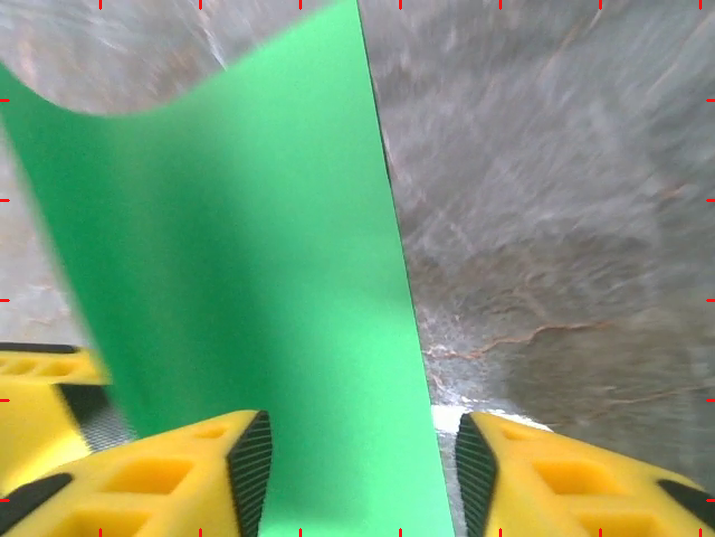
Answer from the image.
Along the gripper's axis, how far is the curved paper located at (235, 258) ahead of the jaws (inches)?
2.5 inches.
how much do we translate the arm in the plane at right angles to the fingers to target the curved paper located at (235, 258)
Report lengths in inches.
Left: 1.7 inches, up: 0.4 inches.
